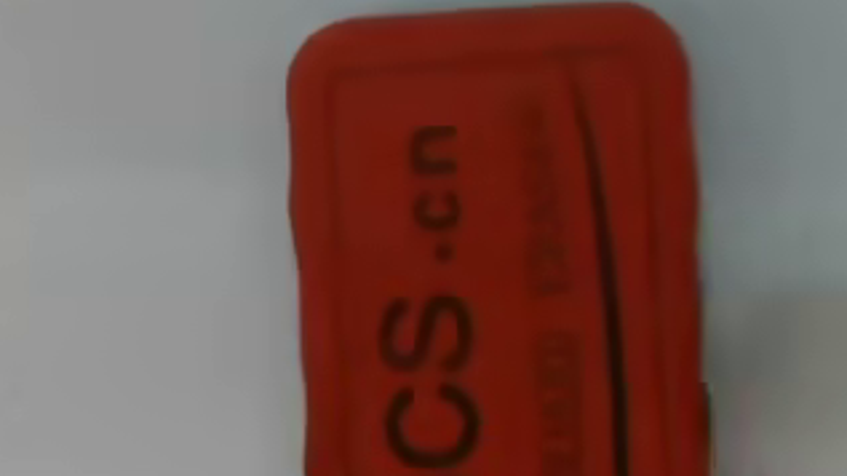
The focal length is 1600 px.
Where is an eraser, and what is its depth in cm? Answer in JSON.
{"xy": [492, 161], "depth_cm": 22.7}
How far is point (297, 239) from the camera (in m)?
0.229
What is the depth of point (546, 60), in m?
0.228
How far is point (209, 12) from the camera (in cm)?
25.1
